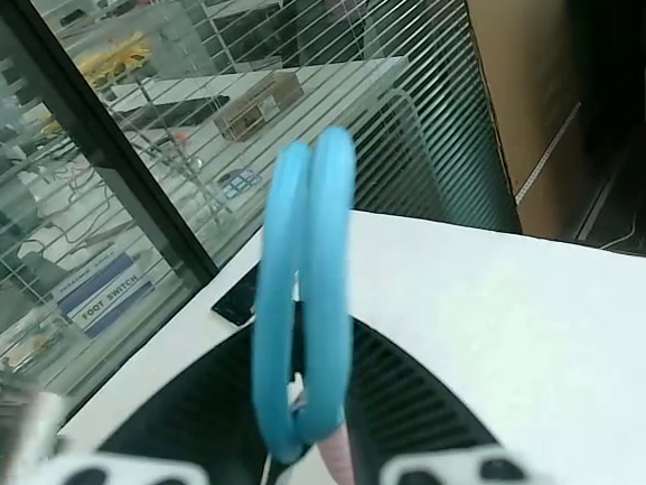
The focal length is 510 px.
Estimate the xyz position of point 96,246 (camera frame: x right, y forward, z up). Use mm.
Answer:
(-300, 674, -6)

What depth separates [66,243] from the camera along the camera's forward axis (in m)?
0.65

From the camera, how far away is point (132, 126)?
0.66 meters

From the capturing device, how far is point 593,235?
4.741 ft

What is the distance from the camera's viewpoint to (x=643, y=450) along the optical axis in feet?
1.22

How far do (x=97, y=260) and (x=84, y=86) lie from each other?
0.734ft

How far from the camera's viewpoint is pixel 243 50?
0.74 meters

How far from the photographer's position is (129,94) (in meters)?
0.65

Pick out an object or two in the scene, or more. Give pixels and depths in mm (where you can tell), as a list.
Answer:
- wooden cabinet (523, 85): 1147 mm
- dark window post (91, 141)

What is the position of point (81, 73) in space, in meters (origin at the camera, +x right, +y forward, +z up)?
(-0.287, 0.601, 0.201)

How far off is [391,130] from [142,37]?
0.48 meters

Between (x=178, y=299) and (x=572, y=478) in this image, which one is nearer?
(x=572, y=478)

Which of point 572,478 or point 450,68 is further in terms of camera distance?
point 450,68

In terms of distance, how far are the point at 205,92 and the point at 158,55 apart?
0.08 metres

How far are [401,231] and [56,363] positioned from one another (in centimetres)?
48.8

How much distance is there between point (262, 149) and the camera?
80.2 cm

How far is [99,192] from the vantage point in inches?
25.91

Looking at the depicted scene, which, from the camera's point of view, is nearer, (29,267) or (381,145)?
(29,267)
